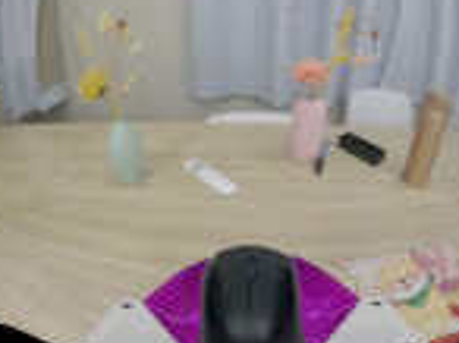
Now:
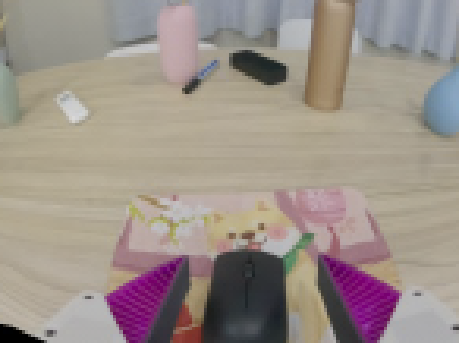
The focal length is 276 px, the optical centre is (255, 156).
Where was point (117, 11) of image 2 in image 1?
[200, 70]
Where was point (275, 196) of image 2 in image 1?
[409, 254]
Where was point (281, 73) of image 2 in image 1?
[382, 157]
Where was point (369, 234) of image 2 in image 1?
[458, 271]
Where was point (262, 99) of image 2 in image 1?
[376, 180]
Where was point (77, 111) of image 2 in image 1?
[223, 184]
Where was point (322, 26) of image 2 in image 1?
[425, 130]
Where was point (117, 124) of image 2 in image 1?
[271, 199]
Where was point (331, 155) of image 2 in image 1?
[430, 224]
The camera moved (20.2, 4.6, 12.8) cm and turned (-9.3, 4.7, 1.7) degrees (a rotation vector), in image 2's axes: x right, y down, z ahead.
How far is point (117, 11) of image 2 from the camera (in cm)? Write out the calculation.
Match in image 1: (200, 70)
Lens distortion: too large to triangulate
Estimated depth ≈ 83.4 cm
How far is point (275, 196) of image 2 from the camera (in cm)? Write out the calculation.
Match in image 1: (409, 254)
Lens distortion: too large to triangulate
Estimated depth ≈ 28.8 cm
